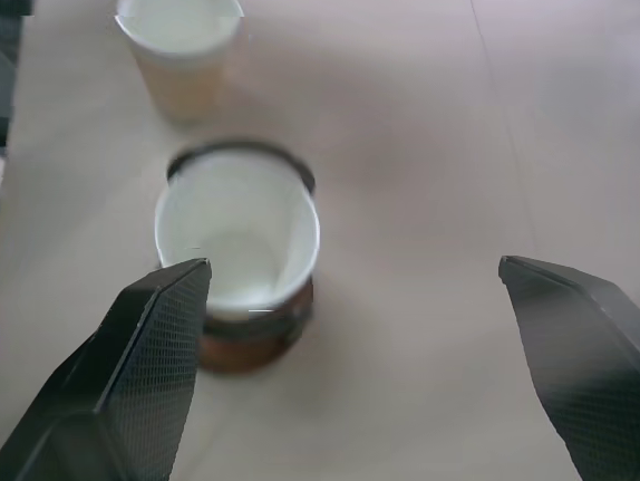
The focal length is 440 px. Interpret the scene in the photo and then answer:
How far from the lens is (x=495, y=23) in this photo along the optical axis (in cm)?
45.3

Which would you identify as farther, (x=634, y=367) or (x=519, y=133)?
(x=519, y=133)

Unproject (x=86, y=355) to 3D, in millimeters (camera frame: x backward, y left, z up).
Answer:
(-62, 33, -16)

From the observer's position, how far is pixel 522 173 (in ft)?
1.286

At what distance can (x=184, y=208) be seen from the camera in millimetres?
224

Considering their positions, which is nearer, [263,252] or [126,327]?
[126,327]

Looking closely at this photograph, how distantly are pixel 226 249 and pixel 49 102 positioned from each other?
0.551ft

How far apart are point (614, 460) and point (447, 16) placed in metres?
0.462

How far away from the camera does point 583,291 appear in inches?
2.89

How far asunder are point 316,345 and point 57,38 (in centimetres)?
29.9

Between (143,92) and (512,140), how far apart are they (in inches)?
12.58

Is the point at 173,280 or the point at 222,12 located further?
the point at 222,12

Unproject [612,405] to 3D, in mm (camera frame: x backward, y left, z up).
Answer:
(-66, -43, -24)

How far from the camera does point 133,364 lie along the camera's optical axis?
63 millimetres

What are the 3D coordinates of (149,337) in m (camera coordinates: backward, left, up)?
(-0.068, 0.026, -0.015)

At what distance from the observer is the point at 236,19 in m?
0.276

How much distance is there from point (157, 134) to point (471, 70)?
296 mm

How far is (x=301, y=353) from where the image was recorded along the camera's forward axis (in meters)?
0.296

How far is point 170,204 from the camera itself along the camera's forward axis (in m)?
0.207

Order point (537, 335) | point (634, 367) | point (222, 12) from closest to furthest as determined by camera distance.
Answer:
point (634, 367) → point (537, 335) → point (222, 12)

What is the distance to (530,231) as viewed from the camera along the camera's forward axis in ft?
1.215

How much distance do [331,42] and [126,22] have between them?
7.28 inches

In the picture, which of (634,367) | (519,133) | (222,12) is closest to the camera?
(634,367)
